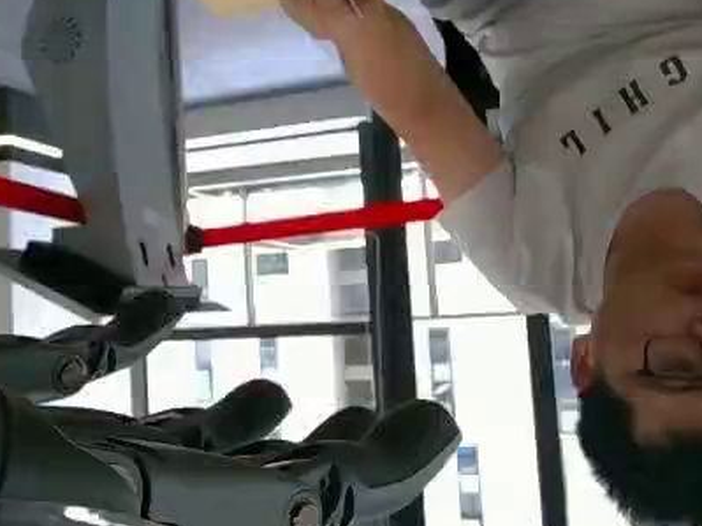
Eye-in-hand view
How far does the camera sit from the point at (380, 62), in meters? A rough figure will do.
Close to 0.83 m.
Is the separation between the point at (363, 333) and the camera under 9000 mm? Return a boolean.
true
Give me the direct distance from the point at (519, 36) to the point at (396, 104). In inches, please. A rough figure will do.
They're about 9 in apart.
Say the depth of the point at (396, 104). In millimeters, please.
The depth is 875 mm.
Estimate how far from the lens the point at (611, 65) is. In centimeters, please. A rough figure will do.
Maybe 92 cm.
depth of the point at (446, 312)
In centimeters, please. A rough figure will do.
Maybe 359 cm.
